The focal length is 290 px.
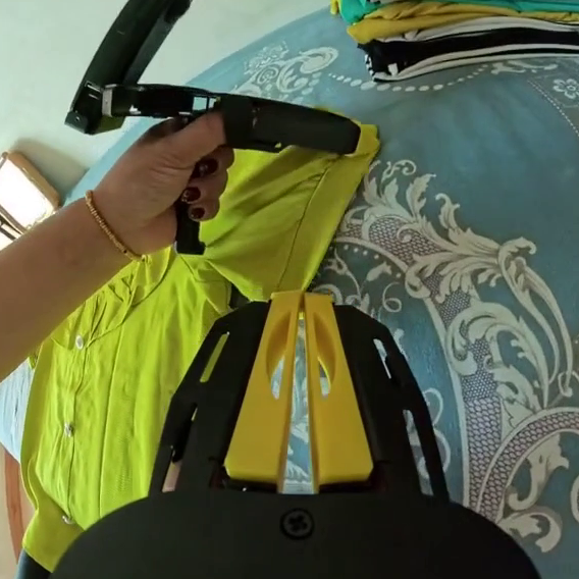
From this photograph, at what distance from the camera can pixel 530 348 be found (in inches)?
5.47

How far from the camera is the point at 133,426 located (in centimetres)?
28.5

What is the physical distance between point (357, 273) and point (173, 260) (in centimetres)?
24.2

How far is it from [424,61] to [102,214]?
38.3 cm

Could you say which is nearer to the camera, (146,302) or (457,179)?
(457,179)

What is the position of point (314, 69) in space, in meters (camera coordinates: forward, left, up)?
(0.402, -0.039, 0.369)

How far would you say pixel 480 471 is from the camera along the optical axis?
0.407 feet

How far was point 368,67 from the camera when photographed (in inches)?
13.01

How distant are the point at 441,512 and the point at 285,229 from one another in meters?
0.249

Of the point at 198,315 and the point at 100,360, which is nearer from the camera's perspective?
the point at 198,315

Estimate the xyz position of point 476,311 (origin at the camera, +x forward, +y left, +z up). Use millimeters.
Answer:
(166, -124, -13)

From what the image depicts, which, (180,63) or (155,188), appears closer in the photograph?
(155,188)

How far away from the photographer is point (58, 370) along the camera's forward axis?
466 mm

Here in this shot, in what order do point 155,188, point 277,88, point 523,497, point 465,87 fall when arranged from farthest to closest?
point 277,88 → point 465,87 → point 155,188 → point 523,497

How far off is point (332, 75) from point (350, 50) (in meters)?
0.087

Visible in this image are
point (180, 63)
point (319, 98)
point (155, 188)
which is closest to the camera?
point (155, 188)

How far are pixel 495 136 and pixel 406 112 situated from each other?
0.102 meters

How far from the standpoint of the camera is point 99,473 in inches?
11.10

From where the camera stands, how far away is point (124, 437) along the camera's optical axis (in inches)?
11.18

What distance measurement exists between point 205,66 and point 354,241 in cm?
84.3

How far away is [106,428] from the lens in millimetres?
308

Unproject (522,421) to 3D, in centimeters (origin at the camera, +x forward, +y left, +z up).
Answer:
(12.5, -13.9, -7.7)

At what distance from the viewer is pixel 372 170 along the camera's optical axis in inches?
9.98
